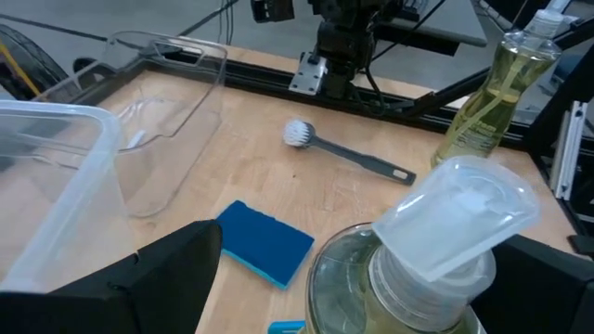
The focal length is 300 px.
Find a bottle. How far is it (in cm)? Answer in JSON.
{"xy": [526, 54], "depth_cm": 33.0}
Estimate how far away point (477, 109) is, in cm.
39.7
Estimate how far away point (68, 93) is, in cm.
41.4
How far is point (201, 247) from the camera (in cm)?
8.9
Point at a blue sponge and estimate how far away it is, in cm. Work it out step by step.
Location: (264, 244)
Opposite edges: (219, 215), (299, 265)
Size in the image = sqrt((299 - 219)^2 + (265 - 215)^2) = 94 px
Real size: about 10.4 cm
Distance from the camera = focal length * real size / size in the image = 300 * 10.4 / 94 = 33.2 cm
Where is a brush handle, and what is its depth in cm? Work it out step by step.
Location: (376, 165)
Opposite edges: (312, 139), (414, 180)
Size in the image = sqrt((414 - 312)^2 + (180 - 139)^2) = 110 px
Real size: about 15.5 cm
Distance from the camera = focal length * real size / size in the image = 300 * 15.5 / 110 = 42.3 cm
